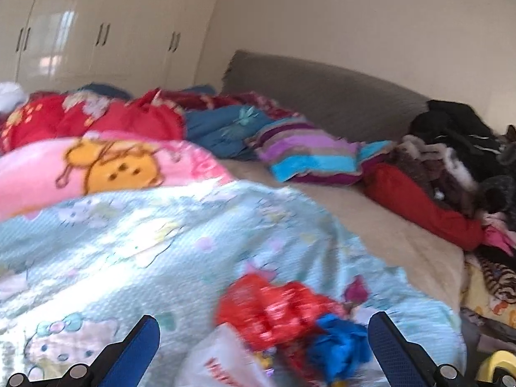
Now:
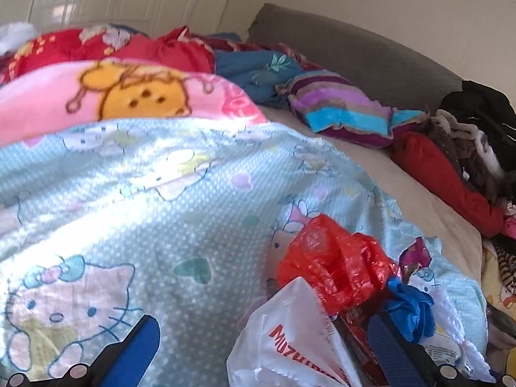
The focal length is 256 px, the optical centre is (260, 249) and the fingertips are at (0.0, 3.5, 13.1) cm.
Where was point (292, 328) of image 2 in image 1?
[223, 360]
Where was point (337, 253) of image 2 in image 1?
[260, 303]
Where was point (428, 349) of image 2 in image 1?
[366, 372]
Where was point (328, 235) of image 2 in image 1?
[254, 289]
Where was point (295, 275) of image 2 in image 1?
[223, 321]
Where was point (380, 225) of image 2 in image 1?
[336, 266]
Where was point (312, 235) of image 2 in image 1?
[238, 291]
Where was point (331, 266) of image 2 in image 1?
[259, 312]
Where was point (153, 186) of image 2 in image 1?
[132, 255]
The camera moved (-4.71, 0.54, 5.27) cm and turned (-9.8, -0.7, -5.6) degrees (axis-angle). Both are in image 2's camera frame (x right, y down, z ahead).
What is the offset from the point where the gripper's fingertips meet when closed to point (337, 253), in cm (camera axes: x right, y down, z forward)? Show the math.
In image 1: (260, 303)
Lens distortion: small
Corrected for the turn = (260, 303) rotated by (9.8, 0.7, 5.6) degrees = (260, 258)
Shift in x = 260 - 337 = -77 px
Pixels from centre = 260 - 260 = 0 px
Depth = (focal length * move right - pixels from centre * move ahead) / shift = (256 * (-4.71) - 0 * 5.27) / (-77) = (-1205.76 - 0) / (-77) = -1205.76 / (-77) = 15.7 cm
Right of the camera ~ 4.9 cm
Down from the camera ~ 0.2 cm
Offset = (right, down, depth) - fingertips = (4.9, 0.2, 15.7) - (0.0, 3.5, 13.1) = (4.9, -3.3, 2.6) cm
Would closing now pinch that exact spot? no
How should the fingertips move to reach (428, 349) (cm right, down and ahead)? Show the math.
In image 1: (366, 372)
Lens distortion: too large to triangulate
Estimated depth ~ 16.6 cm
Right of the camera ~ 13.8 cm
Down from the camera ~ 8.3 cm
Offset = (right, down, depth) - fingertips = (13.8, 8.3, 16.6) - (0.0, 3.5, 13.1) = (13.8, 4.8, 3.5) cm
Would closing now pinch that exact spot? no
